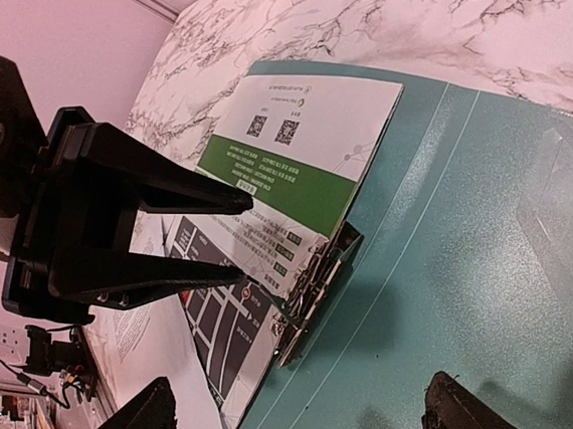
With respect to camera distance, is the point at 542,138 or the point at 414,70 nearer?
the point at 542,138

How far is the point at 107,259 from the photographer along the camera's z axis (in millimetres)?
121

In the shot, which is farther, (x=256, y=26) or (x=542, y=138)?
(x=256, y=26)

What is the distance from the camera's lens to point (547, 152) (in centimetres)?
13.0

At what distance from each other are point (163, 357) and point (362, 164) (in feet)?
0.868

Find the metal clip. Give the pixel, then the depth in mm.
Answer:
(316, 282), 203 mm

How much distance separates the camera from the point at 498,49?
0.160 meters

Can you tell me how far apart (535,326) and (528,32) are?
16.3 centimetres

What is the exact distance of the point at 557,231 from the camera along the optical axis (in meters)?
0.120

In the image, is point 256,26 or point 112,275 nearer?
point 112,275

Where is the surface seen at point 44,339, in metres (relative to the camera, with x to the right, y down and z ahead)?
(-0.443, 0.224, 0.491)

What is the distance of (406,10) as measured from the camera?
0.715 ft

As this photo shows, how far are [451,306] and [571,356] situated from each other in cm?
6.3

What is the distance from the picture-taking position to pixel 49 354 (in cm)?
49.0

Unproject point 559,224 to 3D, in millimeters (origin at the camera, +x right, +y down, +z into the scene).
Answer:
(122, 4, 120)

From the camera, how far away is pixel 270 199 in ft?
0.841

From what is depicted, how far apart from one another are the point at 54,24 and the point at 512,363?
895 mm

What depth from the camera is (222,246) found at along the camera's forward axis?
0.283m
